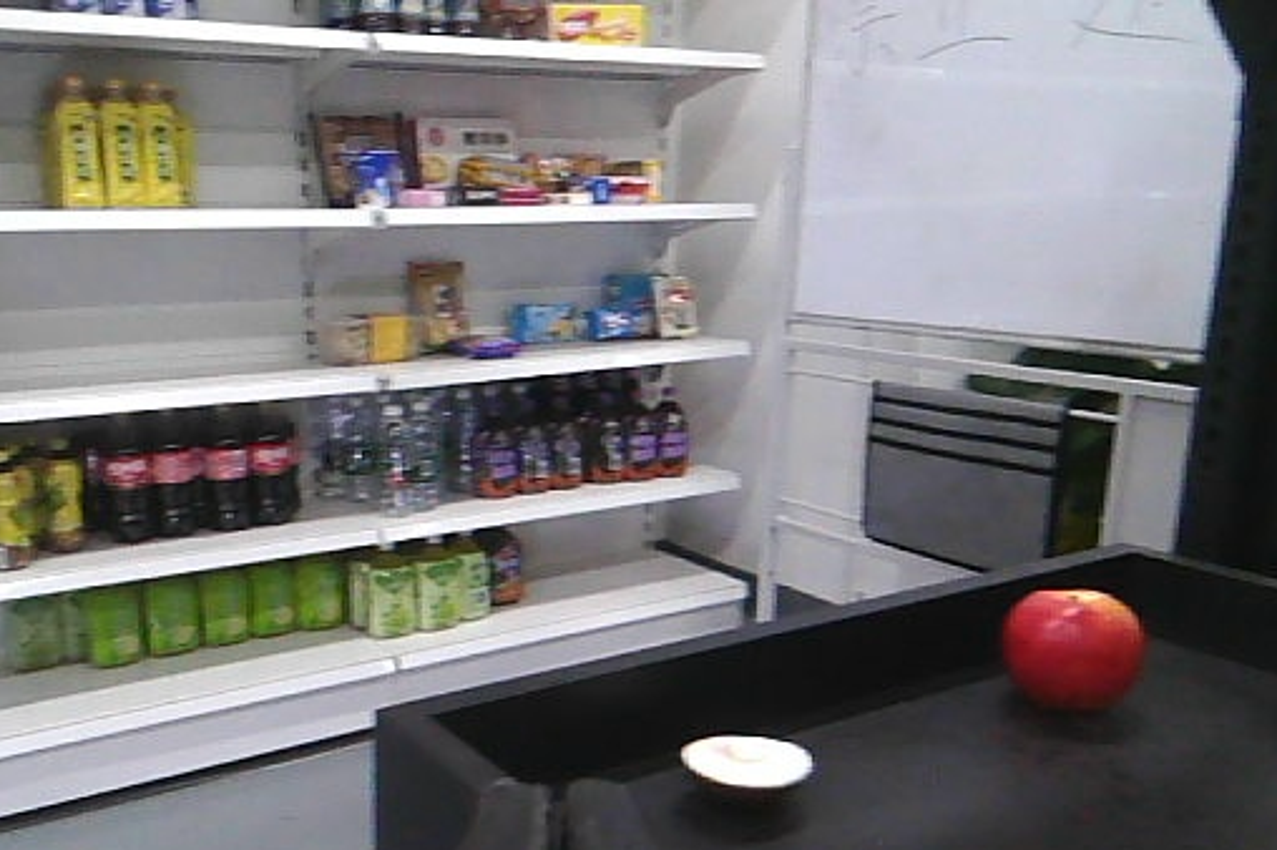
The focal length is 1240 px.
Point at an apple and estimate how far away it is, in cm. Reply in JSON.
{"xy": [1074, 647], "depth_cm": 87.9}
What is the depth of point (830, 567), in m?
2.552
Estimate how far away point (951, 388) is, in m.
2.236
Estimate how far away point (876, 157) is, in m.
2.272
